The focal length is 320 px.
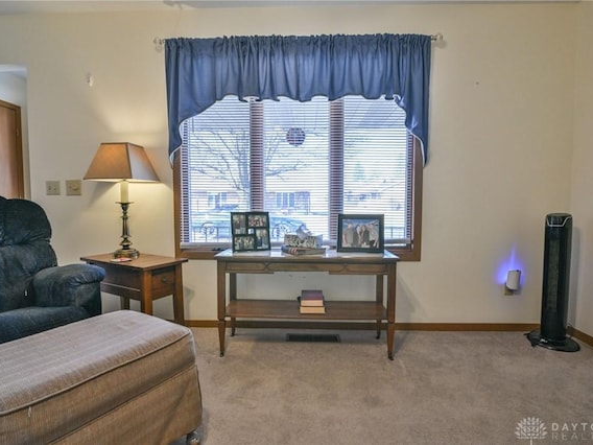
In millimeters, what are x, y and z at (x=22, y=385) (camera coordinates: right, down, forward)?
(-812, 484, 951)

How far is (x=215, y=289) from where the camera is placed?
104 inches

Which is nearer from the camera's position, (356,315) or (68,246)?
(356,315)

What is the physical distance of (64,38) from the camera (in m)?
2.55

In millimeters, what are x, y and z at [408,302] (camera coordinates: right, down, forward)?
(908, 645, 2583)

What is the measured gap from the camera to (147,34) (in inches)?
98.7

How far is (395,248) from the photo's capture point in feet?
8.49

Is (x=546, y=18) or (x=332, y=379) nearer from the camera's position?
(x=332, y=379)

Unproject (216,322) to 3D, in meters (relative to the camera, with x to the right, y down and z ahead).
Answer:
(-0.66, 0.83, 2.65)

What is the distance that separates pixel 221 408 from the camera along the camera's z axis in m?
1.61

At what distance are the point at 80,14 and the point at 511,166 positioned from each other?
359cm

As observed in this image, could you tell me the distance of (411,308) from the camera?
2.58 metres

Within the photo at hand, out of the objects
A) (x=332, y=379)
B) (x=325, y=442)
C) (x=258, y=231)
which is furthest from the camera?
(x=258, y=231)

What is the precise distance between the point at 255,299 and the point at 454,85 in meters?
2.29

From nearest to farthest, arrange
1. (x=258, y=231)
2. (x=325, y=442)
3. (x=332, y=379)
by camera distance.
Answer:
(x=325, y=442) < (x=332, y=379) < (x=258, y=231)

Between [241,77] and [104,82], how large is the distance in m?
1.12

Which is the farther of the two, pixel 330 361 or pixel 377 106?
pixel 377 106

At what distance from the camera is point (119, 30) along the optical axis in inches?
99.4

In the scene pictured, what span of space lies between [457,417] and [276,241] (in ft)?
5.37

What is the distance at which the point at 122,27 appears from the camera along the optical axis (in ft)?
8.26

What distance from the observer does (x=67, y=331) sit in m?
1.33

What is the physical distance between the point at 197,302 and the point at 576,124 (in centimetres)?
328

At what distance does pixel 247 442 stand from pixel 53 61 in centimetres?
308
